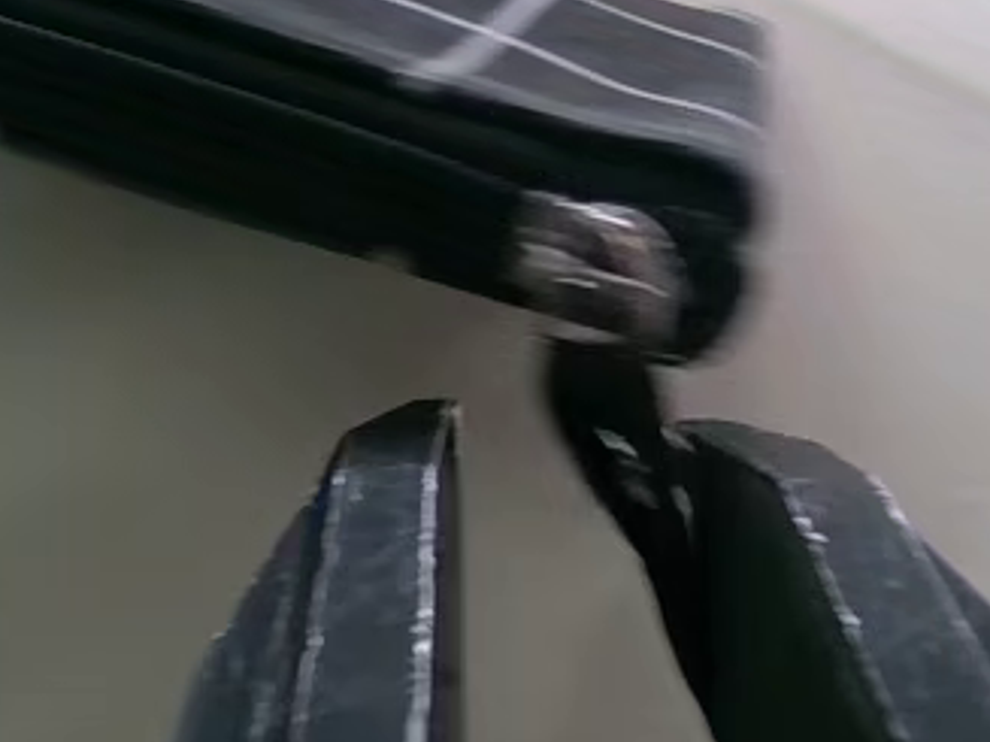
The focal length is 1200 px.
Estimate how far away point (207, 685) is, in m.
0.062
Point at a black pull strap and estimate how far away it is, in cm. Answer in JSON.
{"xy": [622, 461], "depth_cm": 9.5}
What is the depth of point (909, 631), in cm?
6.6
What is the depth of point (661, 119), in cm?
9.9
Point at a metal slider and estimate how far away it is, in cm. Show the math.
Position in the image: (591, 258)
Opposite edges: (514, 255), (686, 289)
Apparent span = sqrt((686 - 514)**2 + (289 - 255)**2) = 175 px
True span ~ 1.3 cm
Distance = focal length * true span / apparent span = 1200 * 1.3 / 175 = 8.9 cm
